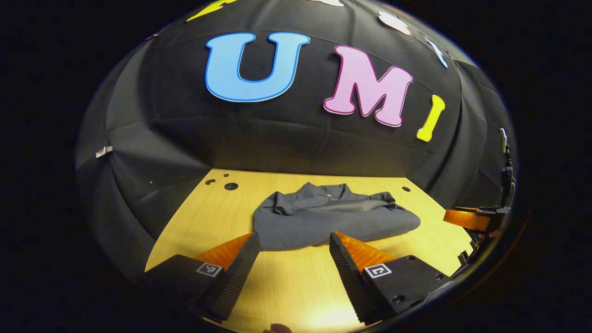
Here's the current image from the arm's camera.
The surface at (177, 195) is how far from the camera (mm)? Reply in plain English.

Measured from the camera, the surface at (177, 195) is 499mm away.

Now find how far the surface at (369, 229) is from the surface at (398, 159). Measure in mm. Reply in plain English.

The vector from the surface at (398, 159) to the surface at (369, 229) has a length of 460mm.

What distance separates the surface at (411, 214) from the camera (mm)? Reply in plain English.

The depth of the surface at (411, 214) is 377mm.

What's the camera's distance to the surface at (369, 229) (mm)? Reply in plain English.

Seen from the camera, the surface at (369, 229) lies at a depth of 356mm.

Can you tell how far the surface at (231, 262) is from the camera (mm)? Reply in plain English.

The camera depth at the surface at (231, 262) is 81mm.

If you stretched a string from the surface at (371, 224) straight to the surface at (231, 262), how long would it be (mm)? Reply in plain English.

The estimated distance from the surface at (231, 262) to the surface at (371, 224) is 405mm.

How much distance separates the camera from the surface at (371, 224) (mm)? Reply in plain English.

The range from the camera to the surface at (371, 224) is 366mm.

